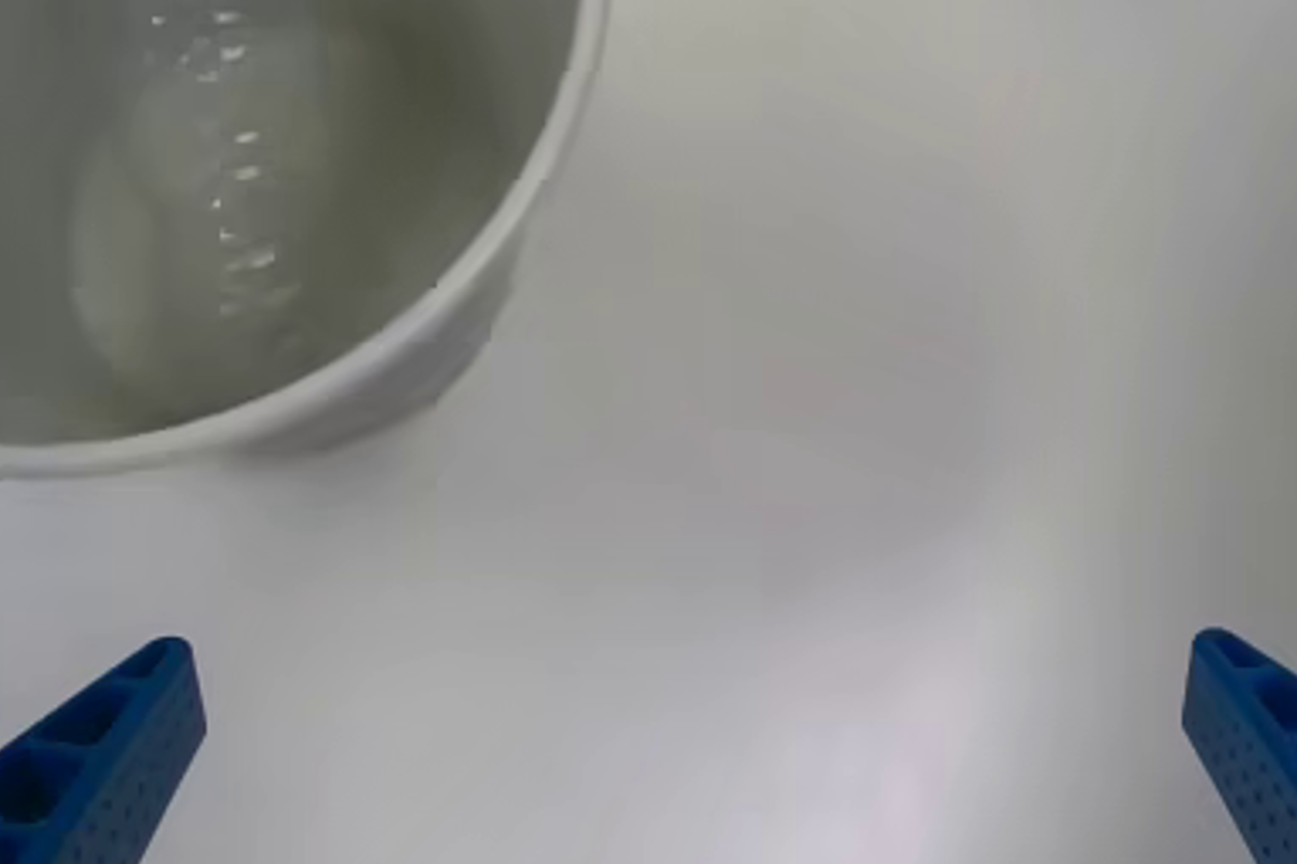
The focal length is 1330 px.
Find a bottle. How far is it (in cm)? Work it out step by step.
Pixel: (201, 208)
Endpoints: (94, 85), (328, 87)
Span in the image = √((328 - 94)² + (87 - 85)²) = 234 px
Real span ≈ 7.7 cm
Depth = focal length × real span / span in the image = 1330 × 7.7 / 234 = 43.8 cm
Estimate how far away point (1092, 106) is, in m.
0.525
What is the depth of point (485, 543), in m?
0.460
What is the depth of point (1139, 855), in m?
0.462
